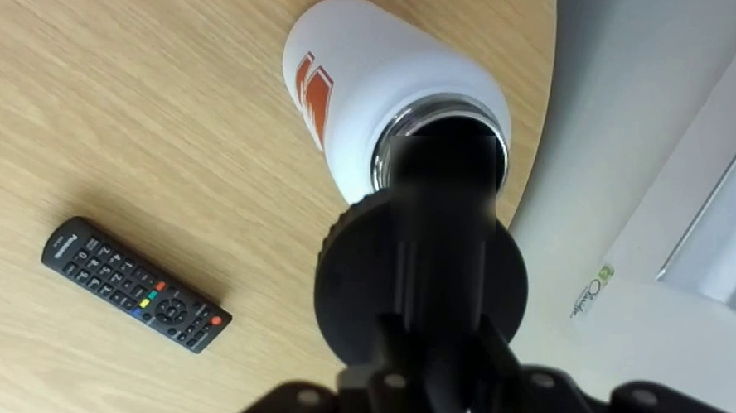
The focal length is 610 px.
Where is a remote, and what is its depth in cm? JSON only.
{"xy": [85, 255], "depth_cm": 47.1}
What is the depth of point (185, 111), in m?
0.454
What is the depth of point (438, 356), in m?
0.154
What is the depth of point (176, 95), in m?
0.448
